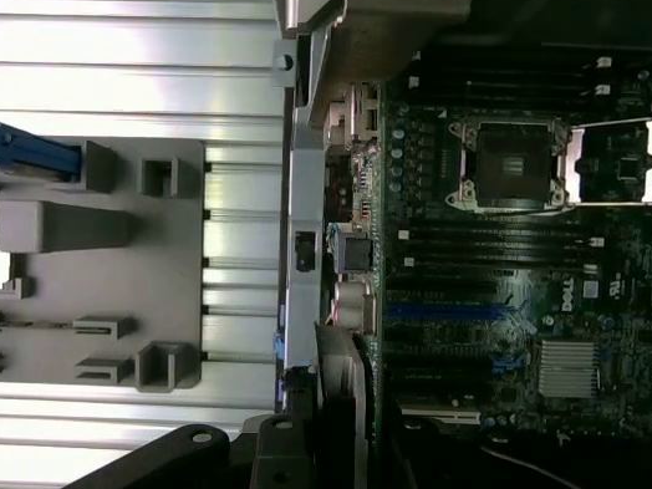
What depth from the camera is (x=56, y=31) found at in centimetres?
40.2

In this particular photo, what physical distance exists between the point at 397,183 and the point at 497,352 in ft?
0.512

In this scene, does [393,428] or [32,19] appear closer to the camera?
[393,428]

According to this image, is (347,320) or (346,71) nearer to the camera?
(346,71)

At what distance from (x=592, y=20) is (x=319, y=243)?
258 mm

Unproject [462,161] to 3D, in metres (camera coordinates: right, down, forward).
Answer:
(0.105, -0.065, 0.383)

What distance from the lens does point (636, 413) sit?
1.302 ft

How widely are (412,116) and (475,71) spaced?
0.197ft

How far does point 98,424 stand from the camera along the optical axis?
0.413 meters

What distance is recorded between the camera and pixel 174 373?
37.0cm

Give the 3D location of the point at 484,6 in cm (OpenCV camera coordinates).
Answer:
(10.3, -15.4, 31.8)

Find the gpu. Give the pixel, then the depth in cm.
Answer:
[344, 390], 12.8 cm

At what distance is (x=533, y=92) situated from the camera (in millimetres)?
385

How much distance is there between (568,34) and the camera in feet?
1.182

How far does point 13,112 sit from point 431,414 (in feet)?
1.397

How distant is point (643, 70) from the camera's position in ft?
1.268

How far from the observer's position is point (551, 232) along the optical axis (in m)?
0.389
